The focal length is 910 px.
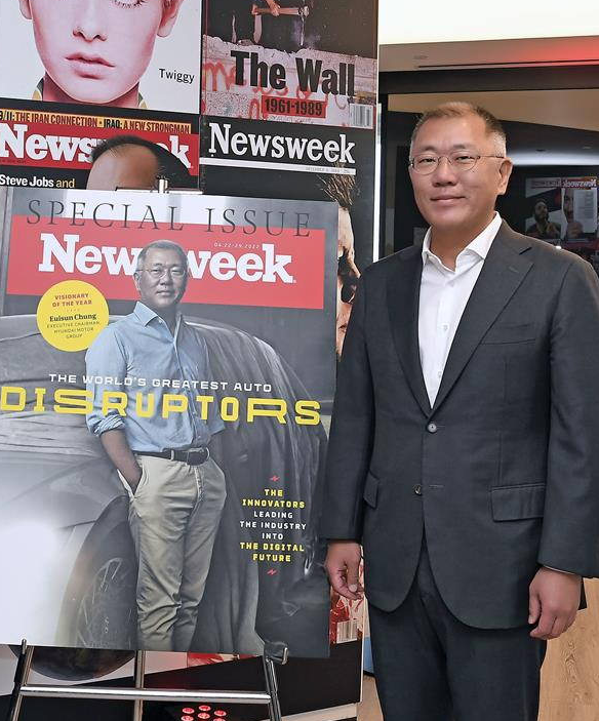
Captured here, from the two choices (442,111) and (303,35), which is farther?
(303,35)

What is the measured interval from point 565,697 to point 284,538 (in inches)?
71.1

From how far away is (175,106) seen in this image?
8.36ft

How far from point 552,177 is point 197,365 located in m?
4.65

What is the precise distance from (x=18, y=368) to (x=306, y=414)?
65cm

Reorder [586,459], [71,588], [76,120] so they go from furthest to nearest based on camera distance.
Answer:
[76,120] > [71,588] > [586,459]

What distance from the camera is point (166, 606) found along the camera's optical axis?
6.61 ft

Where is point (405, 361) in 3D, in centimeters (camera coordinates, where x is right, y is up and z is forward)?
(22, 0, 187)

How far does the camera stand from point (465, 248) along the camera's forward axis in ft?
6.18

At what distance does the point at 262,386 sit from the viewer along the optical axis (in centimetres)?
204

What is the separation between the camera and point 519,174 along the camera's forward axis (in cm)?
608

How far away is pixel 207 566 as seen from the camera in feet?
6.64

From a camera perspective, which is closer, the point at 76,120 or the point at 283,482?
the point at 283,482

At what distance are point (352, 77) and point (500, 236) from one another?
0.96m

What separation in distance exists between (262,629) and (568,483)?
0.76 meters

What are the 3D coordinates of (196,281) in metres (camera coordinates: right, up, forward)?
(-0.23, 0.18, 2.05)

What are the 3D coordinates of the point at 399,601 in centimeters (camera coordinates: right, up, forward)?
(20, -49, 184)

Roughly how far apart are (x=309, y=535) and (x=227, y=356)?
444 mm

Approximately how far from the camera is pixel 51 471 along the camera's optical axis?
2034 millimetres

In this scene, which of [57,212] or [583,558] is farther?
[57,212]

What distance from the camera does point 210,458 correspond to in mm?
2020

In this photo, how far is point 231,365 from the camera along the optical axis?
2042 millimetres

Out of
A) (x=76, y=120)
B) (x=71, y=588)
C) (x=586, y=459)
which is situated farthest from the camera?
(x=76, y=120)
